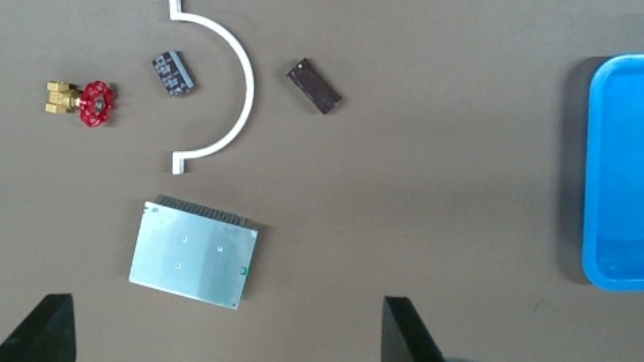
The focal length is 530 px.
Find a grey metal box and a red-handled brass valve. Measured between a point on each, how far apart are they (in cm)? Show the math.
Grey metal box: at (195, 249), depth ≈ 58.7 cm
Red-handled brass valve: at (65, 97), depth ≈ 58.7 cm
Gap in the image plane ≈ 22.4 cm
Depth gap = 58.7 − 58.7 = 0.0 cm
Distance = √(gap in the image plane² + depth gap²) = √(22.4² + 0.0²) = 22.4 cm
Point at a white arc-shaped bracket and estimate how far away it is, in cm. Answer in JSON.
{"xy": [180, 156], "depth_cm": 58.8}
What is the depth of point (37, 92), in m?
0.610
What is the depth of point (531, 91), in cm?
58.4
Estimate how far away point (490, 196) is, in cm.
60.2
